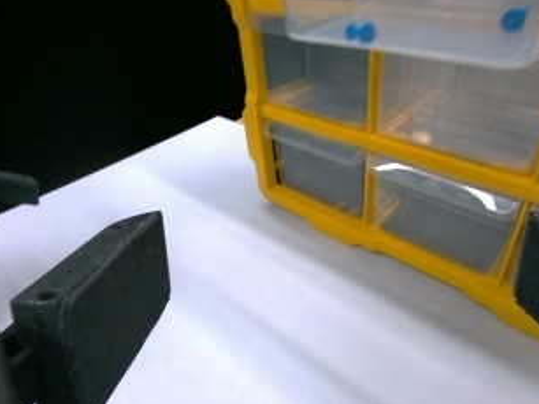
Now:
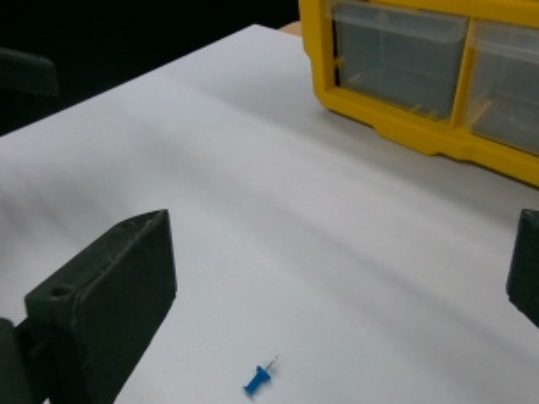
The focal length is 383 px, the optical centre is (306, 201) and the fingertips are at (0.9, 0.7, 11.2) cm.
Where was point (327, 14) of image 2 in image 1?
[266, 133]
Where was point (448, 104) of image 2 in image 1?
[361, 207]
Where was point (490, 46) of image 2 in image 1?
[380, 172]
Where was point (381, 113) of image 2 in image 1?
[312, 209]
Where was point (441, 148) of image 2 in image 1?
[358, 240]
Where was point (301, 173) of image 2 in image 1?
[243, 261]
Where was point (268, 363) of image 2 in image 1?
out of view
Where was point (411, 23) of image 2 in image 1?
[326, 148]
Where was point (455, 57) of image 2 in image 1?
[359, 175]
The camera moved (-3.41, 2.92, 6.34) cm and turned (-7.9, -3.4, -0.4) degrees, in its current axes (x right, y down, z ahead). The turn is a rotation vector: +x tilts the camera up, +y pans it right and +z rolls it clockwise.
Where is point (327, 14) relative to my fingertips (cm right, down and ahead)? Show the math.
In image 1: (266, 133)
Lens distortion: small
Without the rotation = (266, 133) rotated by (7.9, 3.4, 0.4) degrees = (289, 77)
Parallax in y = 77 − 14 = 63 px
Pixels from centre = 77 − 201 = -124 px
Depth = (focal length × move down − pixels from centre × move ahead) ÷ parallax = (383 × 2.92 − (-124) × 6.34) ÷ 63 = (1118.36 − (-786.16)) ÷ 63 = 1904.52 ÷ 63 = 30.2 cm
Right of the camera = (x − centre x) × depth ÷ focal length = (327 − 306) × 30.2 ÷ 383 = 1.7 cm
Down from the camera = (y − centre y) × depth ÷ focal length = (14 − 201) × 30.2 ÷ 383 = -14.7 cm
Offset = (right, down, depth) − fingertips = (1.7, -14.7, 30.2) − (0.9, 0.7, 11.2) = (0.8, -15.4, 19.0) cm
Between the fingers? no
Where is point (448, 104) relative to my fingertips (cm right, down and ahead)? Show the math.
In image 1: (361, 207)
Lens distortion: small
Without the rotation = (361, 207) rotated by (7.9, 3.4, 0.4) degrees = (385, 154)
Parallax in x = 385 − 448 = -63 px
Pixels from centre = 385 − 306 = 79 px
Depth = (focal length × move right − pixels from centre × move ahead) ÷ parallax = (383 × (-3.41) − 79 × 6.34) ÷ (-63) = (-1306.03 − 500.86) ÷ (-63) = -1806.89 ÷ (-63) = 28.7 cm
Right of the camera = (x − centre x) × depth ÷ focal length = (448 − 306) × 28.7 ÷ 383 = 10.6 cm
Down from the camera = (y − centre y) × depth ÷ focal length = (104 − 201) × 28.7 ÷ 383 = -7.3 cm
Offset = (right, down, depth) − fingertips = (10.6, -7.3, 28.7) − (0.9, 0.7, 11.2) = (9.7, -8.0, 17.5) cm
Between the fingers? no
